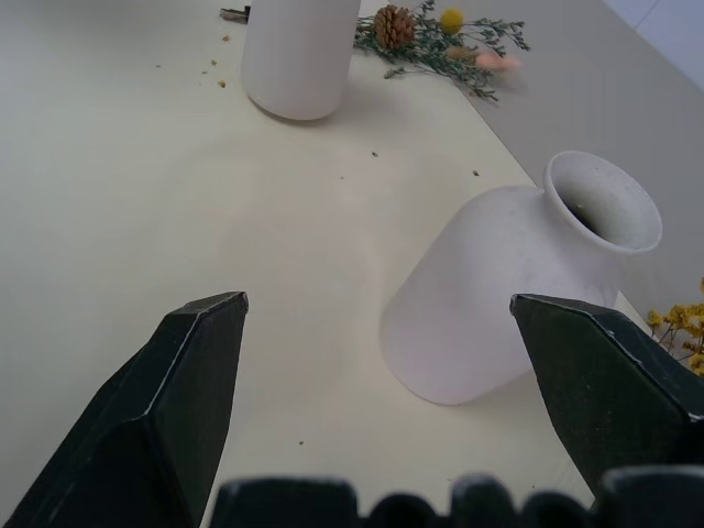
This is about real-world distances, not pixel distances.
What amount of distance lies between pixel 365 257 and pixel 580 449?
236mm

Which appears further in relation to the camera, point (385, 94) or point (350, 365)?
point (385, 94)

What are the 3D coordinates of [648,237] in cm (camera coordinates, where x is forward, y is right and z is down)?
(16.3, 11.5, -1.0)

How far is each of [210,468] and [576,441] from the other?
66 mm

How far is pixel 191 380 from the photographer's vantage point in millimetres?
69

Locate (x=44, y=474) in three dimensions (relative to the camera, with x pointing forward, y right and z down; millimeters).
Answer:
(54, -38, 26)

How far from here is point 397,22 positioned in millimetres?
392

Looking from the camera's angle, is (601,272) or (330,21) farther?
(330,21)

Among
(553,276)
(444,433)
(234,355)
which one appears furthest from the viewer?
(444,433)

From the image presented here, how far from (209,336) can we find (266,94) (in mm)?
277

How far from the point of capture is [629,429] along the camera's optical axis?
66 mm

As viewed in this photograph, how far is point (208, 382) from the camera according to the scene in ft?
0.25

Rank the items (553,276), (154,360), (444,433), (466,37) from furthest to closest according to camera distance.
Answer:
(466,37)
(444,433)
(553,276)
(154,360)

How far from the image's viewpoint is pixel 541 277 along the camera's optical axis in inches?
6.59

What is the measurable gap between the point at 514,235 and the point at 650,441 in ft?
0.40

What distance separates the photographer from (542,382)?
0.298 ft

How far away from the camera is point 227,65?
372 millimetres

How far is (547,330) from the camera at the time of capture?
0.09 meters

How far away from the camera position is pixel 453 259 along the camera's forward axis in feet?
0.64

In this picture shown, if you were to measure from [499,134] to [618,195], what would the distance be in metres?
0.28

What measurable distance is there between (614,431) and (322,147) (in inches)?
12.41

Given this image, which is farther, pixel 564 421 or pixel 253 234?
pixel 253 234

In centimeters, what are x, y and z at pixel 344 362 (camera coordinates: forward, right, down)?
(25.9, -0.1, 5.9)
